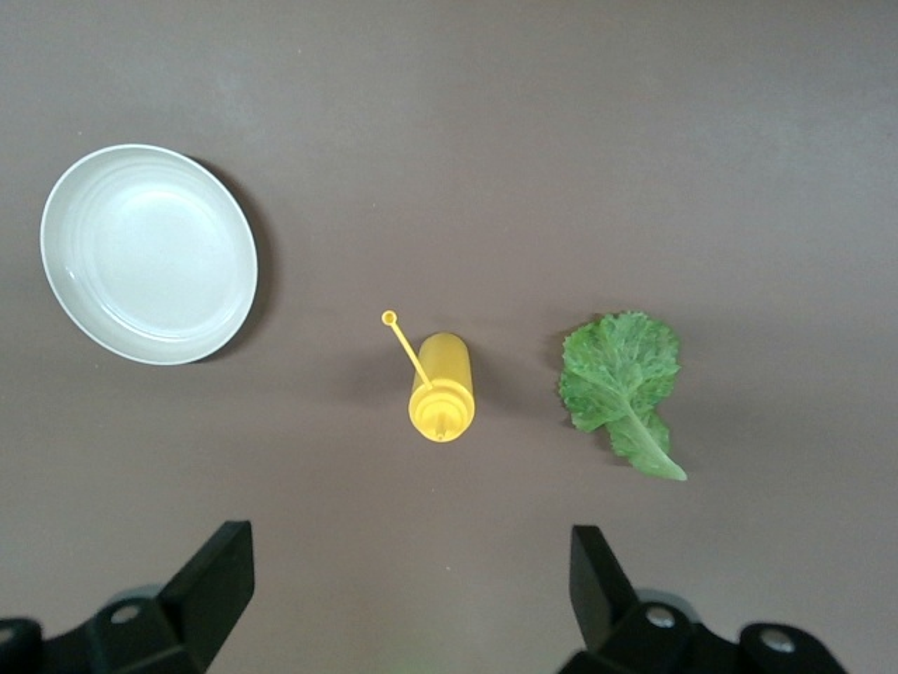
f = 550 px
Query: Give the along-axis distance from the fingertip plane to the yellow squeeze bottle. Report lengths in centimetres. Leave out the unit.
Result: 21.7
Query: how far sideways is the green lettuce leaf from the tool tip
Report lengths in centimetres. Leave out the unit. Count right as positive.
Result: 17.2
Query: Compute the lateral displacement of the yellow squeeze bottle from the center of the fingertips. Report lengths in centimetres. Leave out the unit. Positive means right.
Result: 0.5
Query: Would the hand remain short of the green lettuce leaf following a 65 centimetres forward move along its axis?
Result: Nope
